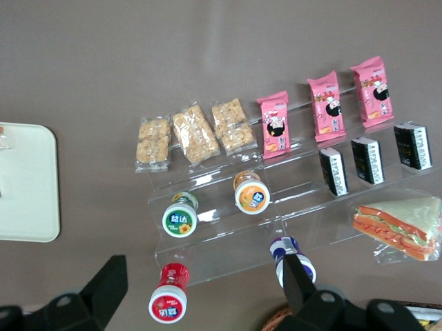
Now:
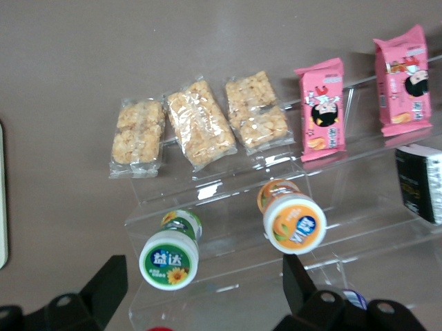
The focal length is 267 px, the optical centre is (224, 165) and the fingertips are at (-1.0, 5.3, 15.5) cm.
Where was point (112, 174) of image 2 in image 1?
[137, 170]
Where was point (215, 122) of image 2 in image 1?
[205, 134]
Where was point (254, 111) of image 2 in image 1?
[231, 126]
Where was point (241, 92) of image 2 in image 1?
[222, 113]
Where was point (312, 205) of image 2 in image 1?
[261, 185]
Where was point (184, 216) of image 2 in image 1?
[186, 195]
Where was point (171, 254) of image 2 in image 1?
[181, 216]
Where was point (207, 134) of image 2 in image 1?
[200, 142]
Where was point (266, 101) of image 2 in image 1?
[239, 119]
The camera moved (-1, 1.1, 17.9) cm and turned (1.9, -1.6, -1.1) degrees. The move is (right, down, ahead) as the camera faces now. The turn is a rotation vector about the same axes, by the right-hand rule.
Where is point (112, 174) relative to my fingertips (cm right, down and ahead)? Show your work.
Same point in image 1: (137, 170)
Lens distortion: small
With the camera's turn undone = (137, 170) rotated by (-1.9, 1.6, 1.1) degrees = (145, 177)
Parallax in x = 145 − 112 = 33 px
Pixels from centre = 145 − 224 = -79 px
Depth = (focal length × move right − pixels from centre × move ahead) / parallax = (267 × (-1) − (-79) × 17.9) / 33 = (-267 − (-1414.1)) / 33 = 1147.1 / 33 = 34.8 cm
Right of the camera = (x − centre x) × depth / focal length = (112 − 224) × 34.8 / 267 = -14.6 cm
Down from the camera = (y − centre y) × depth / focal length = (174 − 165) × 34.8 / 267 = 1.2 cm
Offset = (right, down, depth) − fingertips = (-14.6, 1.2, 34.8) − (-1.0, 5.3, 15.5) = (-13.6, -4.1, 19.3) cm
Between the fingers? no
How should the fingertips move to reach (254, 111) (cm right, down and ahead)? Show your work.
Same point in image 1: (231, 126)
Lens distortion: small
With the camera's turn undone = (231, 126) rotated by (-1.9, 1.6, 1.1) degrees = (239, 135)
Parallax in y = 135 − 111 = 24 px
Pixels from centre = 135 − 165 = -30 px
Depth = (focal length × move down − pixels from centre × move ahead) / parallax = (267 × 1.1 − (-30) × 17.9) / 24 = (293.7 − (-537)) / 24 = 830.7 / 24 = 34.6 cm
Right of the camera ≈ 4.0 cm
Down from the camera ≈ -7.1 cm
Offset = (right, down, depth) − fingertips = (4.0, -7.1, 34.6) − (-1.0, 5.3, 15.5) = (5.0, -12.4, 19.1) cm
Between the fingers? no
